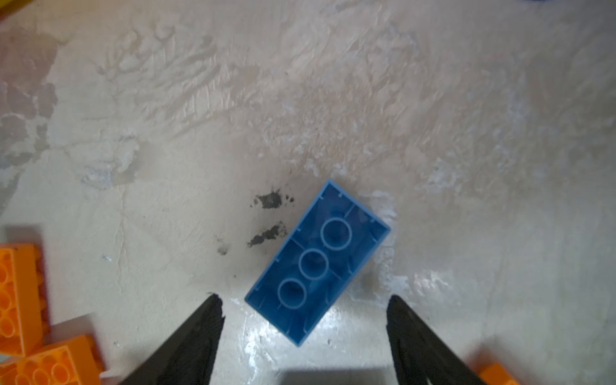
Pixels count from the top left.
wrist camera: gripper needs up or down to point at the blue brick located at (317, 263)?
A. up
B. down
A.
